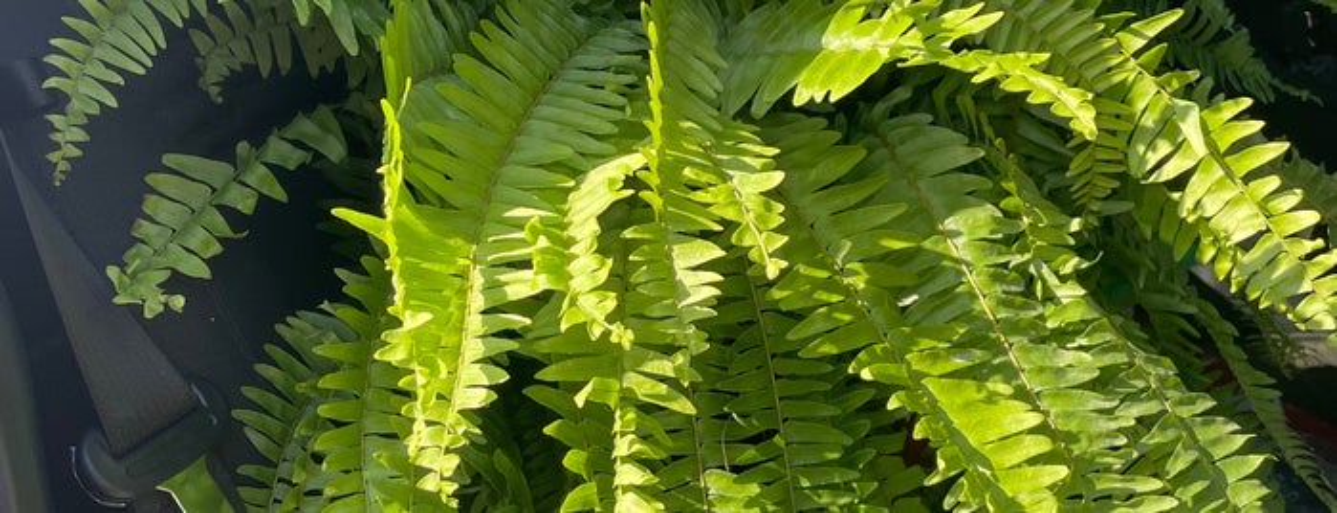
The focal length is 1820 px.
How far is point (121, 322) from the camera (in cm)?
80.5
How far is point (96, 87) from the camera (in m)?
0.774
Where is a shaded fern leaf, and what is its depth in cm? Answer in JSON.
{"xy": [201, 203], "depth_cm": 80.3}
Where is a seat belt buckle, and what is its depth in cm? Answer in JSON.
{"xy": [148, 454], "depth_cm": 80.2}
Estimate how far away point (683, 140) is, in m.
0.743
